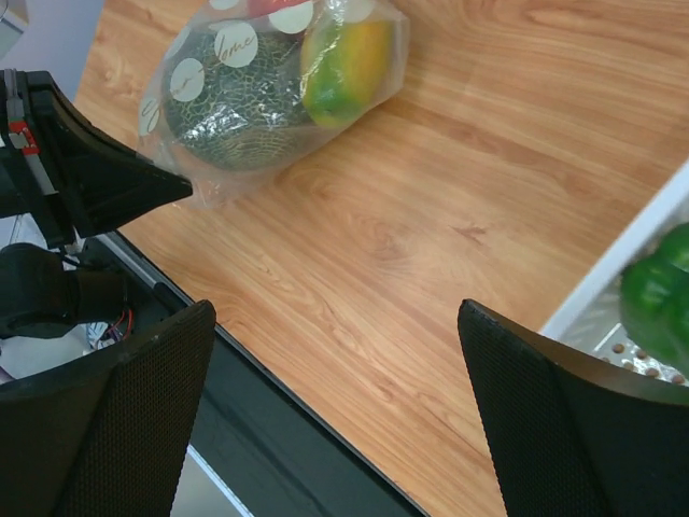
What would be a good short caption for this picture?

Robot gripper above a wooden table with produce

Fingertips to the glossy pepper @ (x=657, y=291): how far? Report lengths in inches. Tell me briefly.

Around 5.4 in, I'd say.

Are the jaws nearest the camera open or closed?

Open

How far should the end effector advance along its axis to be level with the point @ (x=269, y=431)? Report lengths in inches. Tell me briefly.

About 1.9 in, forward only.

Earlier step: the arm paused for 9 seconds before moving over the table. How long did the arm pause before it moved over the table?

9 seconds

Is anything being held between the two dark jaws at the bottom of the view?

No, nothing

